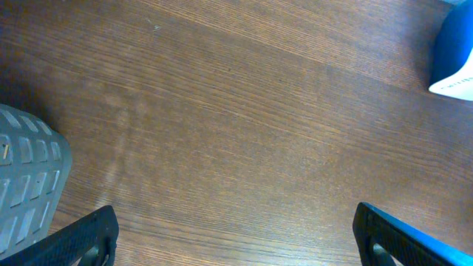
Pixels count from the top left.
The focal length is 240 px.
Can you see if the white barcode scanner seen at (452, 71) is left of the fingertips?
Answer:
No
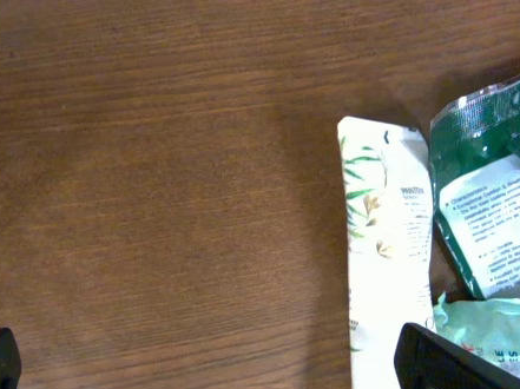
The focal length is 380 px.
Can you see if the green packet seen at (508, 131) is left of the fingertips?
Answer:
No
